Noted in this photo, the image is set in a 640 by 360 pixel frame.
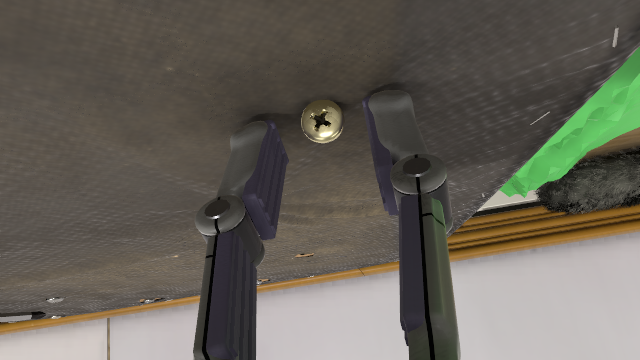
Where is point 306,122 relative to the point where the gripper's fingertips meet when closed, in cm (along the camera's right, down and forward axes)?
(-0.5, -1.1, 1.1)

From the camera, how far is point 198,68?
116 millimetres

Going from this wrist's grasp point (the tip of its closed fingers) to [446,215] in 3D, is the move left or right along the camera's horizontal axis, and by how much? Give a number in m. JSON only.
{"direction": "right", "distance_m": 0.027}

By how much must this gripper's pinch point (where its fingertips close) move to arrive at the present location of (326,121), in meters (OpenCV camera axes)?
(0.001, -0.012, 0.010)

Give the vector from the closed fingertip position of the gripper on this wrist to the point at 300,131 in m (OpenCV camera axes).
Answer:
(-0.007, -0.011, 0.028)

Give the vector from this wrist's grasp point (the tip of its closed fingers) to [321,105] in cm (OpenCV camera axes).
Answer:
(-0.1, -1.6, 1.0)

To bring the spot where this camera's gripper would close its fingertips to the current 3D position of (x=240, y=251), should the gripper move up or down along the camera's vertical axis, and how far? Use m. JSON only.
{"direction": "down", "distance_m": 0.021}

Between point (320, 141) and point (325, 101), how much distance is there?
0.46 inches

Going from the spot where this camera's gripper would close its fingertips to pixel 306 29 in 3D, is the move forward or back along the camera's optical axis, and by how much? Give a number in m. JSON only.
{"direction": "back", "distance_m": 0.021}

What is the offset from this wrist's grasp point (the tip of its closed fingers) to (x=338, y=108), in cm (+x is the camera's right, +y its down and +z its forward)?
(0.4, -1.5, 0.9)

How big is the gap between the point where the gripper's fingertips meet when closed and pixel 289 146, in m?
0.040

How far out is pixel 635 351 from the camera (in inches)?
21.70

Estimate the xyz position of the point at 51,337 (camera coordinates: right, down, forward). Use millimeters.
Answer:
(-351, 206, 625)

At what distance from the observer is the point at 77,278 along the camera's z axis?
0.331 m

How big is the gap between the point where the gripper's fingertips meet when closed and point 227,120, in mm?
35

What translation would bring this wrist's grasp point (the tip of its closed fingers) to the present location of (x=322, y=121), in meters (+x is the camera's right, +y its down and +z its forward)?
(0.000, -0.012, 0.012)

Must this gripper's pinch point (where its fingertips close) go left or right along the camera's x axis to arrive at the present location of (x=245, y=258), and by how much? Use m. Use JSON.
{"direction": "left", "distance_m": 0.017}

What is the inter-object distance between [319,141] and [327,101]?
12mm

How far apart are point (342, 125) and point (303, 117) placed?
1.2cm

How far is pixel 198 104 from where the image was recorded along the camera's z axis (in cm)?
13.2
